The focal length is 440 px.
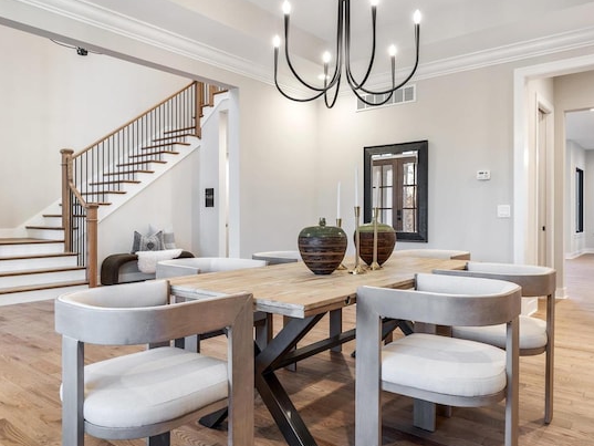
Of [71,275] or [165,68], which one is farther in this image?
[71,275]

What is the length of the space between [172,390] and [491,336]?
4.94ft

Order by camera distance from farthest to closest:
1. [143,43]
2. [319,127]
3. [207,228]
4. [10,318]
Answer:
[207,228] > [319,127] > [10,318] > [143,43]

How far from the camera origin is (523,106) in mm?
3955

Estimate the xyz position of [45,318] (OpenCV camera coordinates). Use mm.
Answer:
(-2543, 965, 4530)

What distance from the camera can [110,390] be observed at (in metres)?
1.36

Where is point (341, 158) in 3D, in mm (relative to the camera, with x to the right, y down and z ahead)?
(539, -777, 5239)

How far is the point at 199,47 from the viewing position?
12.9ft

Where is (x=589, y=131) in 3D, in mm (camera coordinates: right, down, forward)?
(6230, -1959, 9026)

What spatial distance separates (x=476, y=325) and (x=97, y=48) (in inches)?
130

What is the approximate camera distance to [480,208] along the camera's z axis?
14.0ft

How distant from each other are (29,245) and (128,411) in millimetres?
5762

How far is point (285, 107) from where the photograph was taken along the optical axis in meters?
4.96

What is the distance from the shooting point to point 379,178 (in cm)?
491

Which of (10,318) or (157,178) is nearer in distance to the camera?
(10,318)

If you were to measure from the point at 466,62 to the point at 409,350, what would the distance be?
3505 millimetres

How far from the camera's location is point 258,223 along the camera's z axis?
4.71 meters

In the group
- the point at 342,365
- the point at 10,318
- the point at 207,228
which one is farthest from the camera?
the point at 207,228

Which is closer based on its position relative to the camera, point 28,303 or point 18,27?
point 18,27

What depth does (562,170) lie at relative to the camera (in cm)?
529

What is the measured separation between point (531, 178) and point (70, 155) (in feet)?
20.1

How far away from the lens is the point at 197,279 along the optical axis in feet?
6.96

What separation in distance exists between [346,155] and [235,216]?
1577mm
